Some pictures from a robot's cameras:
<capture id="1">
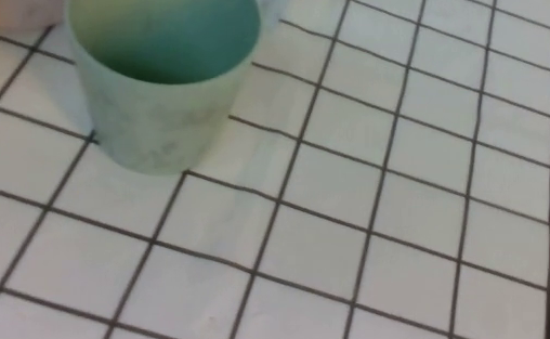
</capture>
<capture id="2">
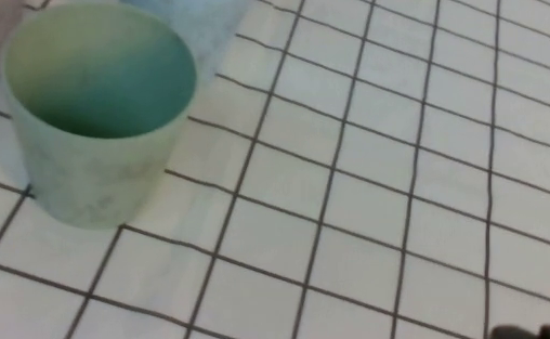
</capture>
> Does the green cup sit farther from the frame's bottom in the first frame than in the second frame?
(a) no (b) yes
b
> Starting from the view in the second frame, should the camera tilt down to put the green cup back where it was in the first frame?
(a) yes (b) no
a
